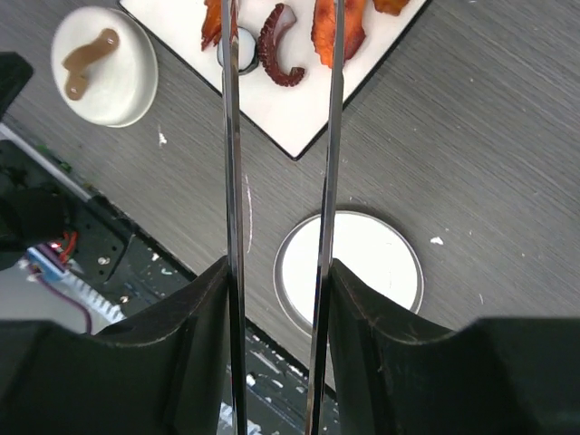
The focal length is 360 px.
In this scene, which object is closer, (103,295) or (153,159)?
(153,159)

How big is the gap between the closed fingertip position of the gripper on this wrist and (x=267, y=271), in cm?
21.8

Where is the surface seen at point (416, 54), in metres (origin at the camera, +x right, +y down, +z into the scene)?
(0.103, -0.131, 0.276)

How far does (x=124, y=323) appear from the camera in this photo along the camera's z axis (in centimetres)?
7.9

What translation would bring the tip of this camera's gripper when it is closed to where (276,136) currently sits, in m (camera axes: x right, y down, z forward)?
(-0.005, -0.090, 0.153)

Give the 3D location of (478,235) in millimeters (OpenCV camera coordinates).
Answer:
(162, 11, 298)

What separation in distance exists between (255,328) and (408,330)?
334 millimetres

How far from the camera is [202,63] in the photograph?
0.310 m

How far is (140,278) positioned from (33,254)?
151 millimetres

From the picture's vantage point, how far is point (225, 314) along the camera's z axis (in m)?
0.118

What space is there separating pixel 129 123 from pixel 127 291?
0.637 feet

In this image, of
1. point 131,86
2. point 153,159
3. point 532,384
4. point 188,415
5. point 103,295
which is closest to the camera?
point 532,384

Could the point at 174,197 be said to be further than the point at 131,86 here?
Yes

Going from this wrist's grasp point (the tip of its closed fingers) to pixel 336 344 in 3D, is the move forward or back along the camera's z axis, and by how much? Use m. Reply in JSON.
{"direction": "back", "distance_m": 0.040}

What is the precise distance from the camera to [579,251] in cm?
27.9

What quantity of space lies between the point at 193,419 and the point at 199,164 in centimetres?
29.9

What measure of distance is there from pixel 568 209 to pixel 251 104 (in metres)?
0.268

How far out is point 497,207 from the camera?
11.34 inches

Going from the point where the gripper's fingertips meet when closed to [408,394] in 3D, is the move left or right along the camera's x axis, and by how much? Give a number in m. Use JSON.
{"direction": "right", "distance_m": 0.022}

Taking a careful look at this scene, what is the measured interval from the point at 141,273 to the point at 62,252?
0.340 feet

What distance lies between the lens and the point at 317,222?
0.332m

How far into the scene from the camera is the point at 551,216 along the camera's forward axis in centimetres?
27.8

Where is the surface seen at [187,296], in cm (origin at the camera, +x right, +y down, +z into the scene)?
(-2.7, 2.1, 9.8)

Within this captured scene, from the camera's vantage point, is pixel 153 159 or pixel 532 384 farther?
pixel 153 159

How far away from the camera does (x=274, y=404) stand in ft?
1.328

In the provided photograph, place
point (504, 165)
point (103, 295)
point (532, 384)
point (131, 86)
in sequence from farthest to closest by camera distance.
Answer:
point (103, 295)
point (131, 86)
point (504, 165)
point (532, 384)

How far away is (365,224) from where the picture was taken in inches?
12.54
